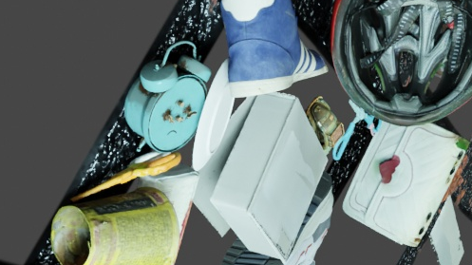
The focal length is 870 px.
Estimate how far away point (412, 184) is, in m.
1.376
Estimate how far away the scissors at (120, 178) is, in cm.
93.1
